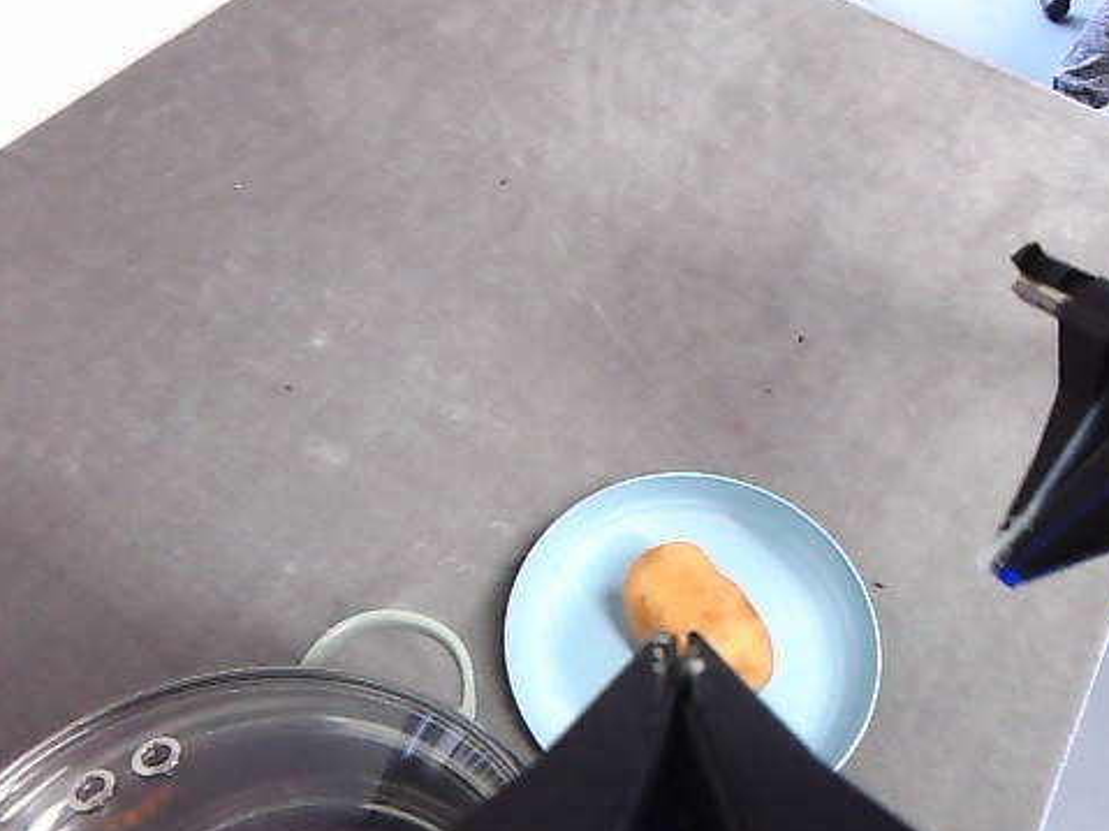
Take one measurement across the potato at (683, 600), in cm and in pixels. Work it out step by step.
Physical span: about 7.9 cm
Edge pixels: (626, 577), (770, 635)
Apparent span = sqrt((770 - 626)^2 + (635 - 577)^2) = 155 px
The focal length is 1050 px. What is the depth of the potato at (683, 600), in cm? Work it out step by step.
Depth = focal length * physical span / apparent span = 1050 * 7.9 / 155 = 53.5 cm
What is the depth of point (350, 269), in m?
0.699
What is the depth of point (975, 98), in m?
0.871
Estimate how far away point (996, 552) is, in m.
0.277
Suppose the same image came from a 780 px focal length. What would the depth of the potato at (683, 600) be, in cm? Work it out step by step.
Depth = focal length * physical span / apparent span = 780 * 7.9 / 155 = 39.8 cm
